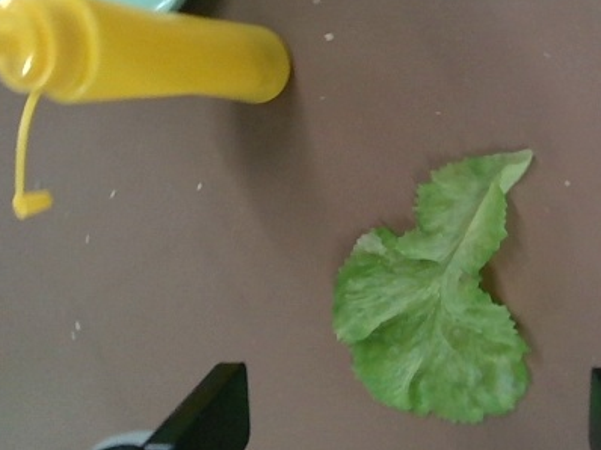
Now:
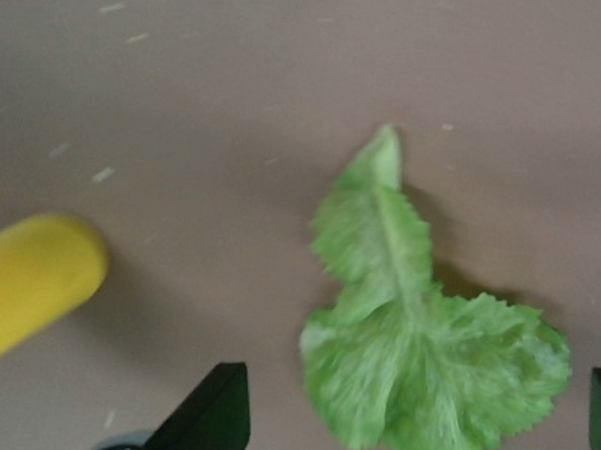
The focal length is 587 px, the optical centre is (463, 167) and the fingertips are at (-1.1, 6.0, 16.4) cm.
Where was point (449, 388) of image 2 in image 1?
[426, 349]
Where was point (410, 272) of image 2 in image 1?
[468, 254]
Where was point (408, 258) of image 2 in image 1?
[474, 245]
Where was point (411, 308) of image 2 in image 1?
[448, 277]
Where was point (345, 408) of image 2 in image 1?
[353, 304]
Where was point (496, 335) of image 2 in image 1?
[487, 340]
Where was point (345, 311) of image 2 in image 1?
[403, 244]
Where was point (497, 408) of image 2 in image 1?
[445, 390]
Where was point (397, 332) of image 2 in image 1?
[425, 286]
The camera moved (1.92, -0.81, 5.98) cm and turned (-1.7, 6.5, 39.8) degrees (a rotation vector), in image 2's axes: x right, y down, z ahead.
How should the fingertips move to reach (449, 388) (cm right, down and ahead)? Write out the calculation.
Match in image 1: (426, 349)
Lens distortion: small
Without the rotation = (426, 349) rotated by (1.7, -6.5, -39.8) degrees = (484, 335)
Parallax in y = 335 − 388 = -53 px
Pixels from centre = 335 − 167 = 168 px
Depth = (focal length × move down − pixels from centre × move ahead) / parallax = (587 × (-0.81) − 168 × 5.98) / (-53) = (-475.47 − 1004.64) / (-53) = -1480.11 / (-53) = 27.9 cm
Right of the camera = (x − centre x) × depth / focal length = (449 − 463) × 27.9 / 587 = -0.7 cm
Down from the camera = (y − centre y) × depth / focal length = (388 − 167) × 27.9 / 587 = 10.5 cm
From the fingertips = (right, down, depth) − fingertips = (-0.7, 10.5, 27.9) − (-1.1, 6.0, 16.4) = (0.4, 4.5, 11.5) cm
Between the fingers? no
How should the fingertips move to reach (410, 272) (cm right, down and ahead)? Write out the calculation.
Match in image 1: (468, 254)
Lens distortion: small
Without the rotation = (468, 254) rotated by (1.7, -6.5, -39.8) degrees = (455, 237)
Parallax in x = 455 − 410 = 45 px
Pixels from centre = 455 − 463 = -8 px
Depth = (focal length × move right − pixels from centre × move ahead) / parallax = (587 × 1.92 − (-8) × 5.98) / 45 = (1127.04 − (-47.84)) / 45 = 1174.88 / 45 = 26.1 cm
Right of the camera = (x − centre x) × depth / focal length = (410 − 463) × 26.1 / 587 = -2.4 cm
Down from the camera = (y − centre y) × depth / focal length = (272 − 167) × 26.1 / 587 = 4.7 cm
From the fingertips = (right, down, depth) − fingertips = (-2.4, 4.7, 26.1) − (-1.1, 6.0, 16.4) = (-1.3, -1.3, 9.7) cm
Between the fingers? no
